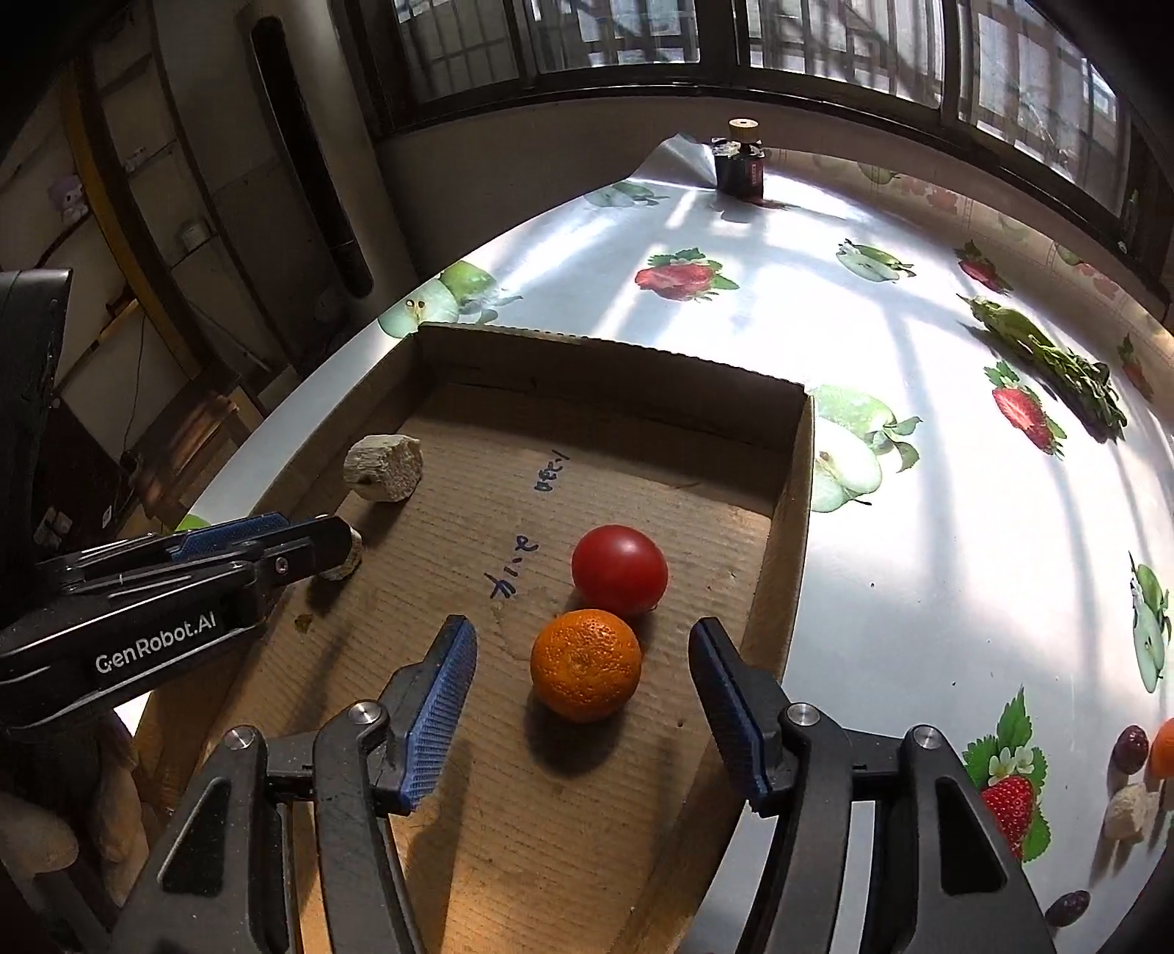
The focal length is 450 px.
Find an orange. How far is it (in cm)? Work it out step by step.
Position in the image: (585, 660)
Opposite edges: (530, 665), (640, 665)
Size in the image = 640 − 530 = 110 px
Real size ≈ 3.1 cm
Distance = focal length × real size / size in the image = 450 × 3.1 / 110 = 12.7 cm
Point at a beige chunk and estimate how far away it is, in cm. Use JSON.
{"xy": [385, 465], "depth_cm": 17.6}
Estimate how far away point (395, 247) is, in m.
1.50
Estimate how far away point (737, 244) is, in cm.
31.6
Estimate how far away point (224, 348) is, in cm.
131.0
